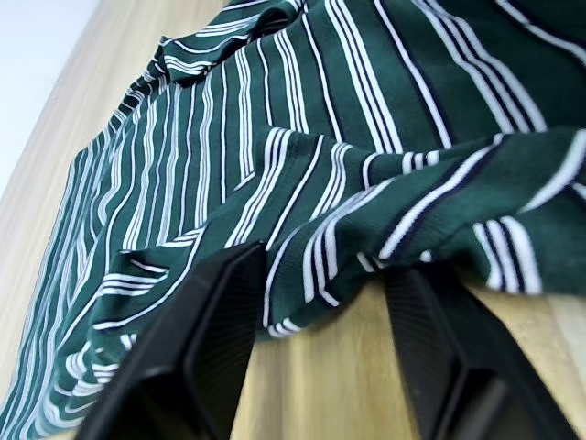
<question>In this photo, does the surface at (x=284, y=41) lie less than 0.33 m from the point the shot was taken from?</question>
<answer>Yes</answer>
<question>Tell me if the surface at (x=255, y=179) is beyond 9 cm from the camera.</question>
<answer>Yes</answer>
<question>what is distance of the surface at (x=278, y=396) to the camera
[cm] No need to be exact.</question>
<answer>10 cm</answer>
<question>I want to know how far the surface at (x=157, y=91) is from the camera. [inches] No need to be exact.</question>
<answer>10 in</answer>
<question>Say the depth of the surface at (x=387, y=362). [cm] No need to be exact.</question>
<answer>9 cm</answer>
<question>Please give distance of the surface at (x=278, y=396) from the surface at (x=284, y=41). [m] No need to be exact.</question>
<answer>0.20 m</answer>
